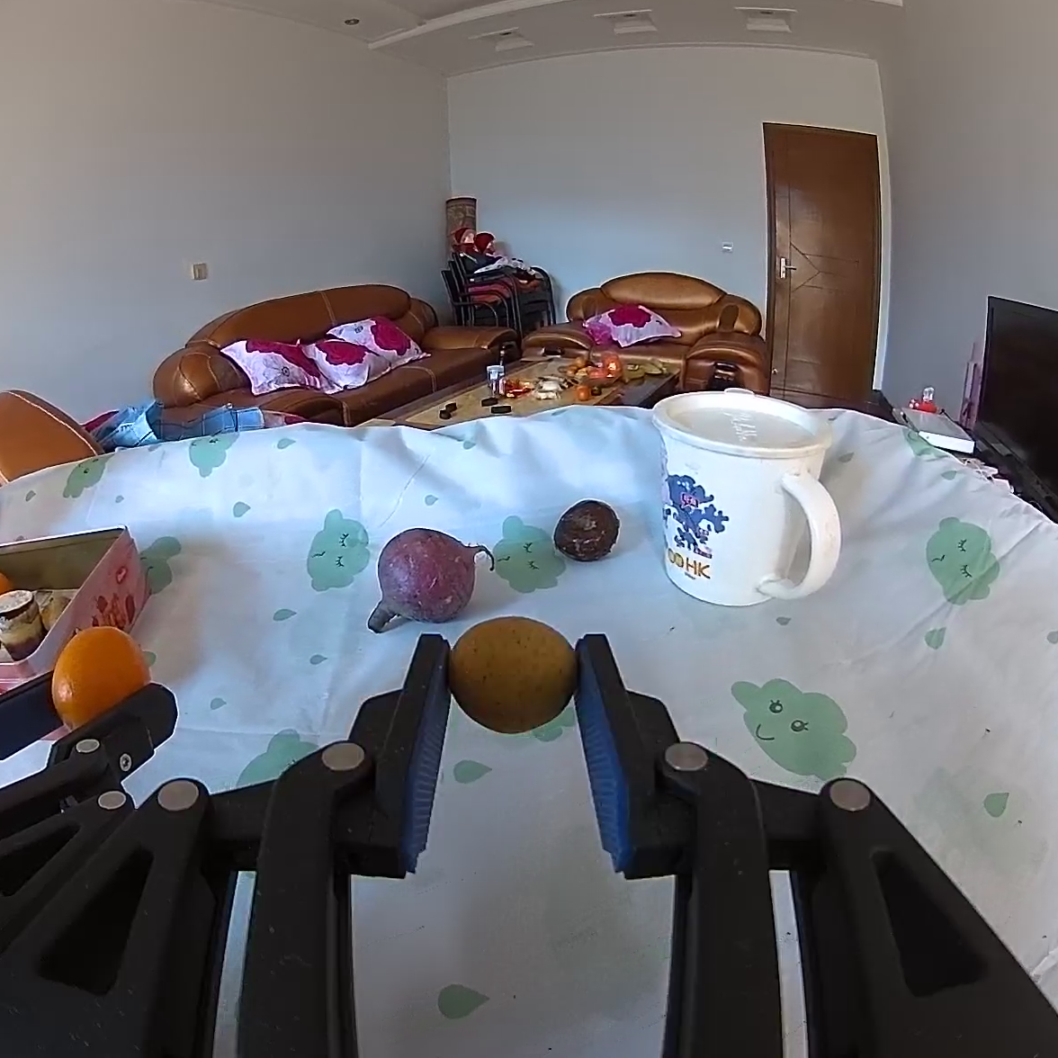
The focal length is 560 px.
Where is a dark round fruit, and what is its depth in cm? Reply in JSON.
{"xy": [589, 531], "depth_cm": 32.9}
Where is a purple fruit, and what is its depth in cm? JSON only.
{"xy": [425, 576], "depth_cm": 25.9}
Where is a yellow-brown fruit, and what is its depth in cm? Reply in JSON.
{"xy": [513, 672], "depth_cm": 10.8}
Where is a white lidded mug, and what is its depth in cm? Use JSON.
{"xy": [740, 495], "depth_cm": 25.1}
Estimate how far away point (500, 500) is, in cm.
36.4
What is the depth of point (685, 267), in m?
3.757
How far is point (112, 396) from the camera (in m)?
2.137
